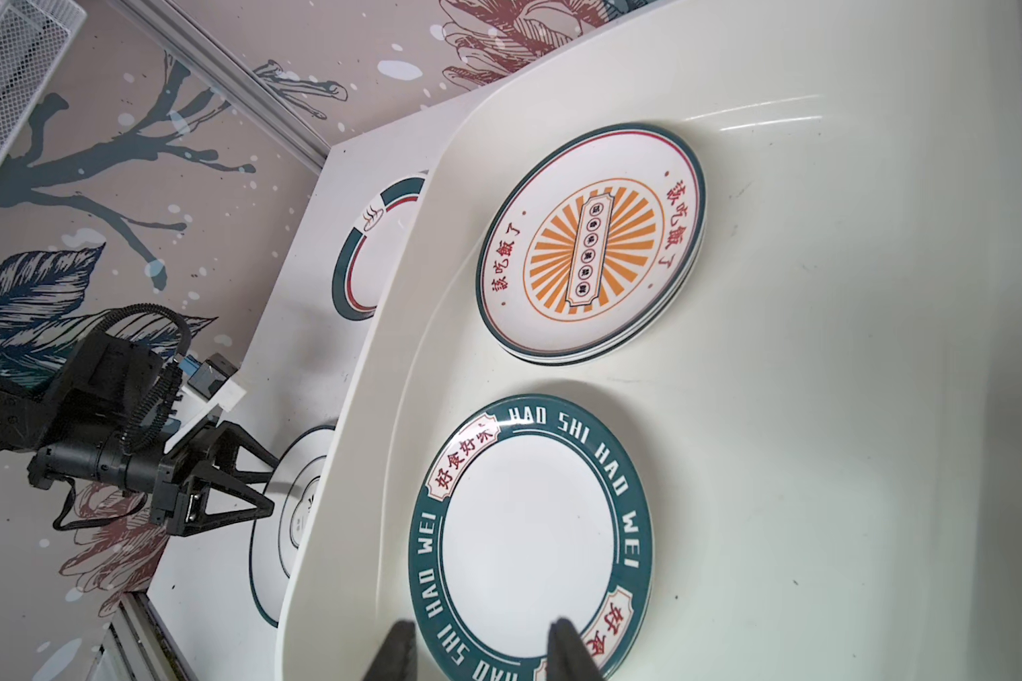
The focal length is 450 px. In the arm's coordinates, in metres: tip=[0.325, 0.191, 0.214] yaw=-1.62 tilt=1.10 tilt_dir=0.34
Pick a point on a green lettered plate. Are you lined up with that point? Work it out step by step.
Green lettered plate: at (528, 550)
Where the gripper would land if lowered straight down: (704, 641)
Gap right in the picture ≈ -0.096 m
Gap up in the picture ≈ 0.051 m
Picture right, in the arm's axes = (cos(yaw), sin(yaw)) = (cos(-1.62), sin(-1.62)) = (-0.049, -0.999)
Picture up, in the arm's axes = (-sin(yaw), cos(yaw)) = (0.999, -0.049)
Move = gap right · picture right + gap up · picture up = -0.096 · (-0.049, -0.999) + 0.051 · (0.999, -0.049) = (0.056, 0.093) m
New position = tip + move = (0.325, 0.191) + (0.056, 0.093) = (0.381, 0.284) m
Length of the move = √(0.056² + 0.093²) = 0.109 m
Lined up (within 0.02 m)? 0.109 ≥ 0.02, so no
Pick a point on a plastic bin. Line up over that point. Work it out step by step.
Plastic bin: at (816, 404)
Where the gripper would land if lowered straight down: (704, 641)
Gap right in the picture ≈ 0.080 m
Gap up in the picture ≈ 0.101 m
Picture right, in the arm's axes = (cos(yaw), sin(yaw)) = (cos(-1.62), sin(-1.62)) = (-0.049, -0.999)
Picture up, in the arm's axes = (-sin(yaw), cos(yaw)) = (0.999, -0.049)
Move = gap right · picture right + gap up · picture up = 0.080 · (-0.049, -0.999) + 0.101 · (0.999, -0.049) = (0.097, -0.085) m
New position = tip + move = (0.325, 0.191) + (0.097, -0.085) = (0.422, 0.106) m
Length of the move = √(0.097² + (-0.085)²) = 0.129 m
Lined up before the move (within 0.02 m)? 0.129 ≥ 0.02, so no
